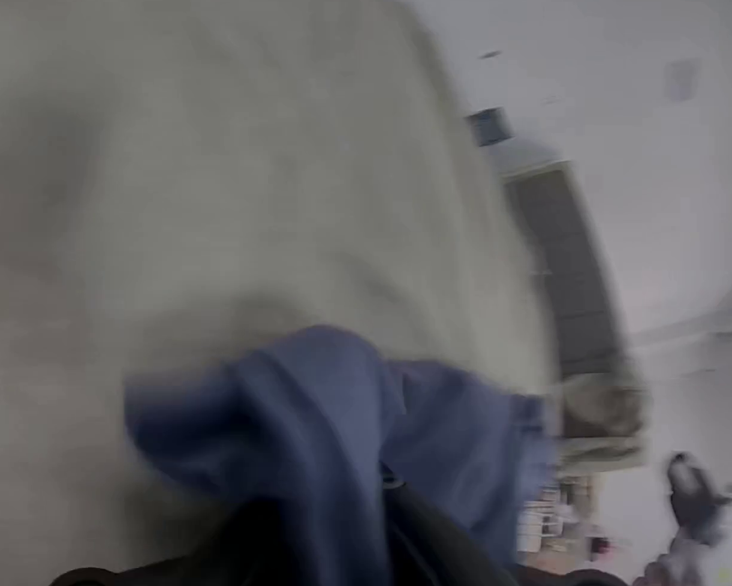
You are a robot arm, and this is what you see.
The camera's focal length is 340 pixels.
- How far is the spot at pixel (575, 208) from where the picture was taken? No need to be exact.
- 1174 millimetres
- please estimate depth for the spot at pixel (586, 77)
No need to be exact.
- 935 millimetres
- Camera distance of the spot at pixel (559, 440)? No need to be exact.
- 891 millimetres
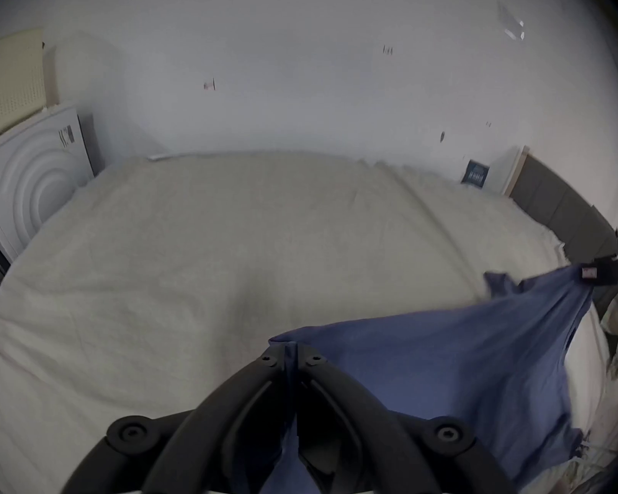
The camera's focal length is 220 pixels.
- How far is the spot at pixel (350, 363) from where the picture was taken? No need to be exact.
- 215 millimetres
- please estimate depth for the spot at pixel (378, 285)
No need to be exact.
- 339 millimetres
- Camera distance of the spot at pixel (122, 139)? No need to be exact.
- 663 millimetres
